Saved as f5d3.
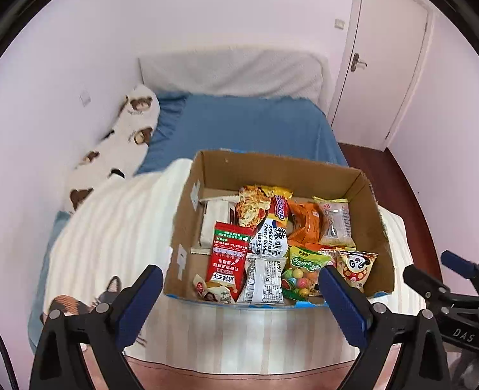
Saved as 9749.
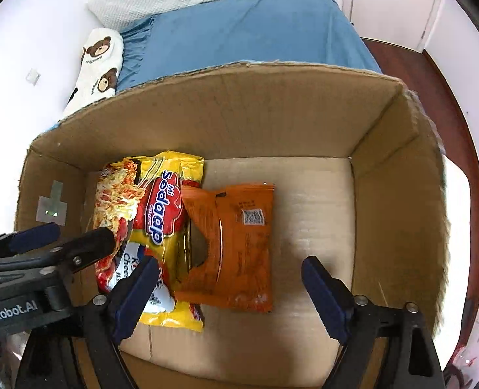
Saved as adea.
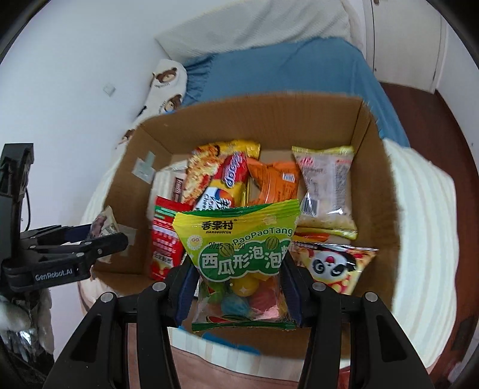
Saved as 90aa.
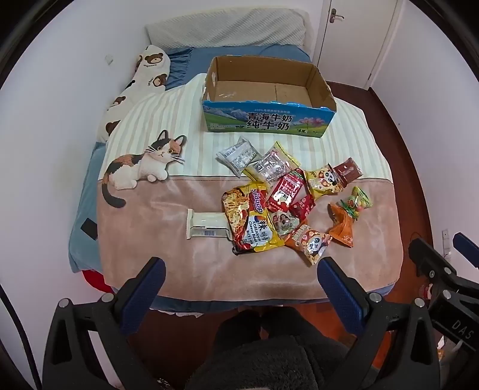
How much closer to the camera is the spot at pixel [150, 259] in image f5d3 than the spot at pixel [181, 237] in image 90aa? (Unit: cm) 10.4
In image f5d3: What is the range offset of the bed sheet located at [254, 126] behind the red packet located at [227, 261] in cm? 84.1
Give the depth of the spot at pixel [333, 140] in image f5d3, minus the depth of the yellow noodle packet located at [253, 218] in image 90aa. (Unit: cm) 67.0
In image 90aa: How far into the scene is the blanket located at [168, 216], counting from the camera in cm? 42.5
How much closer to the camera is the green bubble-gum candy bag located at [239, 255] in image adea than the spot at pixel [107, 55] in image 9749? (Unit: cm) 60.4
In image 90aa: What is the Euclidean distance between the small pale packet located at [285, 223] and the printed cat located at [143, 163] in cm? 39.5
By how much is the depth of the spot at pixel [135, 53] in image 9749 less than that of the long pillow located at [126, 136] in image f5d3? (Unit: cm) 26.5
